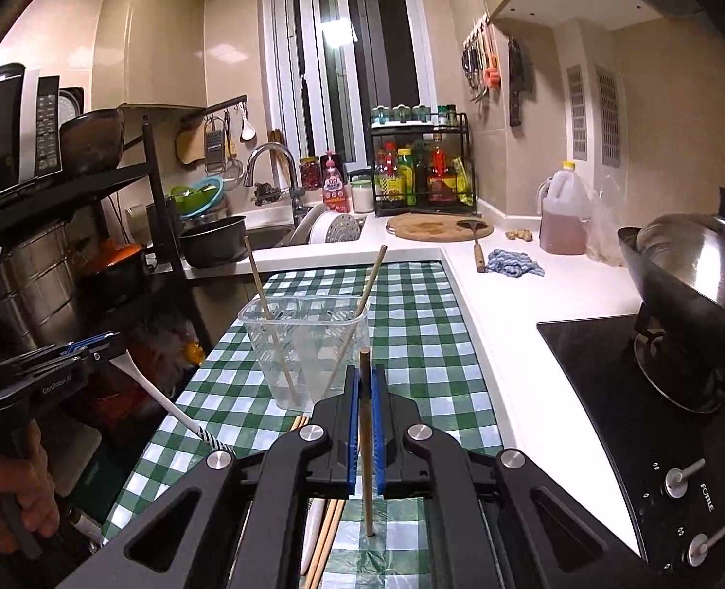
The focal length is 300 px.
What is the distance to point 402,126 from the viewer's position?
3.360 feet

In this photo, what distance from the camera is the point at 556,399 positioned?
11.05 inches

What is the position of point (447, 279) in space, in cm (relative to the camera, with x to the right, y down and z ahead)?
(20.8, -3.8, 71.4)

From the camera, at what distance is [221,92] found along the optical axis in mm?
1085

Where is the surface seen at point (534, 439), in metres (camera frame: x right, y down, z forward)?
(0.175, 0.146, 0.240)

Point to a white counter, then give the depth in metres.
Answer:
[501,325], 0.428 metres

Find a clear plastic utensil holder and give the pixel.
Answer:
(311,349)

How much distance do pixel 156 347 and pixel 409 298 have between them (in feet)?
2.78

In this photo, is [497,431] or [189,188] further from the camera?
[189,188]

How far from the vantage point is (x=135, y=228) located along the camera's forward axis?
3.196ft

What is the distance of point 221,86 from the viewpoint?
3.510 feet

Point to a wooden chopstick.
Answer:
[365, 446]

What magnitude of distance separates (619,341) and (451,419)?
0.30 meters

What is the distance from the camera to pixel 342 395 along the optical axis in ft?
0.33

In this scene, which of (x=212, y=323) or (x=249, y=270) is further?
(x=212, y=323)

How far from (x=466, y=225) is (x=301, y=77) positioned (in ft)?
3.59

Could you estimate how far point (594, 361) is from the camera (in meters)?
0.31

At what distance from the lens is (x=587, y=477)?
181mm

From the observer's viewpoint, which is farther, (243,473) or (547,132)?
(547,132)

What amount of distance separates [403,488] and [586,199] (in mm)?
840
